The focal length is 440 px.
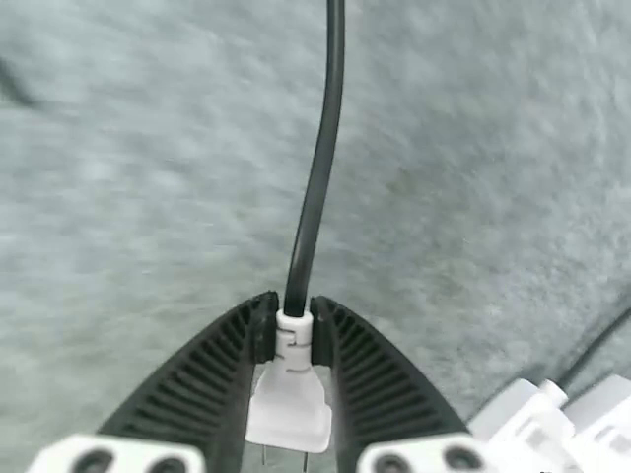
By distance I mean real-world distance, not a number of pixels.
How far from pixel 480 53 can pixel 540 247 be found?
0.092 m

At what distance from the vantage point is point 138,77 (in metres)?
0.169

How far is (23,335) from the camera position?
0.175 metres

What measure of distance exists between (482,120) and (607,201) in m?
0.075

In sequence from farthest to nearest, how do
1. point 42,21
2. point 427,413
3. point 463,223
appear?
point 463,223 > point 42,21 > point 427,413

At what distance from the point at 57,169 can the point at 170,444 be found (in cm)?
13.4

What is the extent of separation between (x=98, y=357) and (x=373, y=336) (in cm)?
12.7

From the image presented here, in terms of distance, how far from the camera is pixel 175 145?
0.573 ft

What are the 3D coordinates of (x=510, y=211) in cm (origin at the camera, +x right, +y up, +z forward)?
(8.4, 1.2, 20.3)

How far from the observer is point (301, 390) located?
0.133m

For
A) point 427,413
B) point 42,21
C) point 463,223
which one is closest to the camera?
point 427,413

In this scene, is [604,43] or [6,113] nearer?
[6,113]

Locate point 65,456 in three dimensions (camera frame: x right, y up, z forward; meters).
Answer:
(-0.041, -0.035, 0.070)

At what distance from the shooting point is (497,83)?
19.4cm

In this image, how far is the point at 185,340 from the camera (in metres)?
0.186

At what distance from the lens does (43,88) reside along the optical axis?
0.164 metres

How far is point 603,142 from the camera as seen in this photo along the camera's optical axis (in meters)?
0.207

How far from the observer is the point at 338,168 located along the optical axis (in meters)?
0.187

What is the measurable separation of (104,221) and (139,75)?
58 millimetres

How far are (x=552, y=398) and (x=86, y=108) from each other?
23.1 cm

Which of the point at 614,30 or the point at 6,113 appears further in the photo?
the point at 614,30

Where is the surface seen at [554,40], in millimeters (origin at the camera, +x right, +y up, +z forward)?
(101, 86, 196)

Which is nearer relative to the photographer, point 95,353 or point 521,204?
point 95,353
